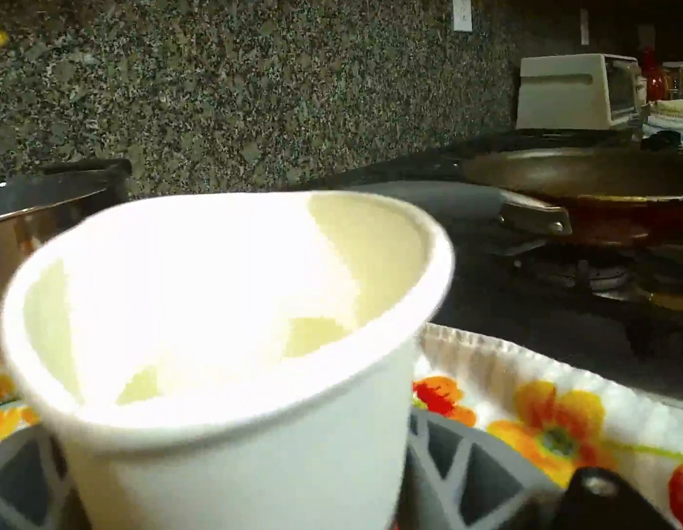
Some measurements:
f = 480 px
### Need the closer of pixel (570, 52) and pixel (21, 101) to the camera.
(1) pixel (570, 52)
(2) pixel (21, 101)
2

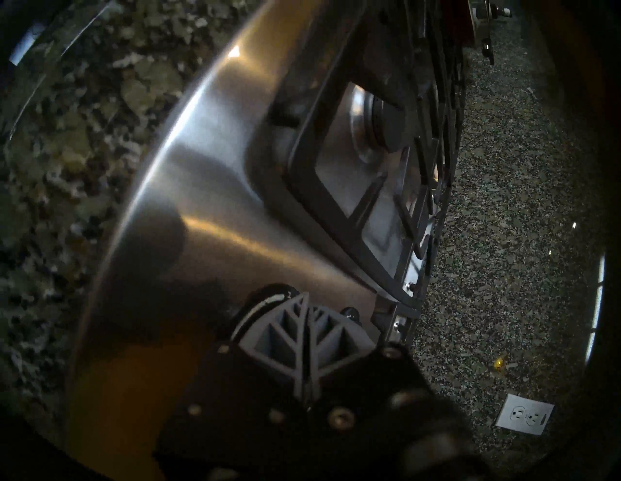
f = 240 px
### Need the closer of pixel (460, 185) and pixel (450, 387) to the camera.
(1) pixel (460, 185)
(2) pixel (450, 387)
2

